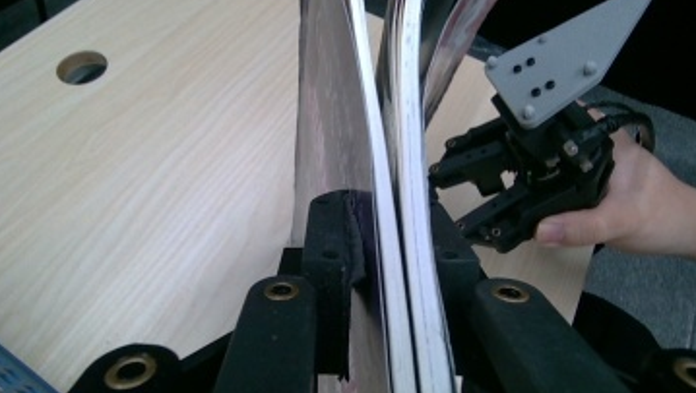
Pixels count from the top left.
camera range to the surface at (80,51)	17.3 inches
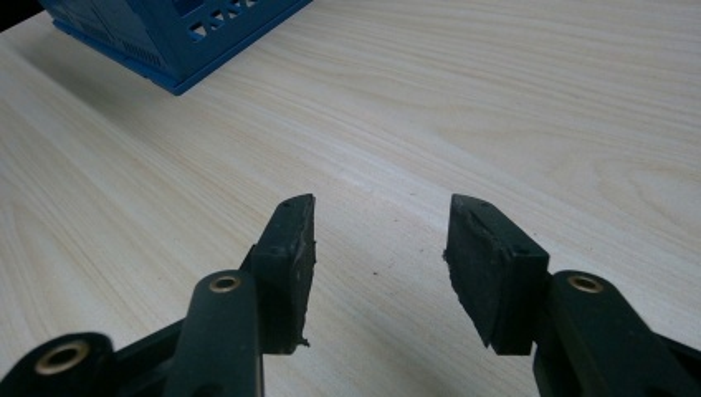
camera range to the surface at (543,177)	6.6 inches
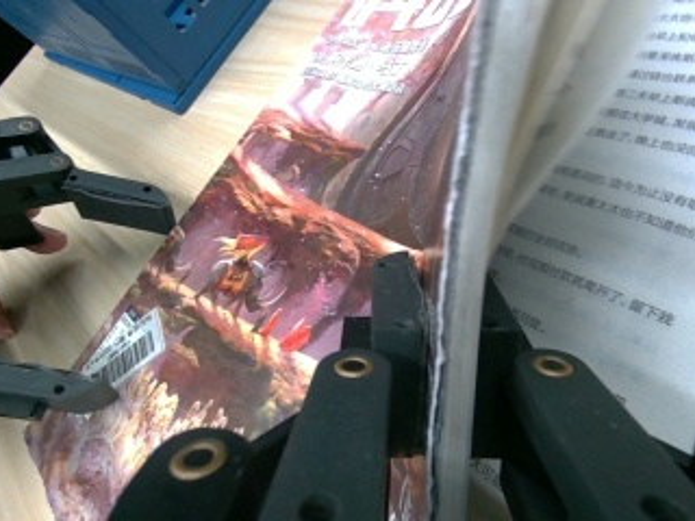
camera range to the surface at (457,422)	2.7 inches
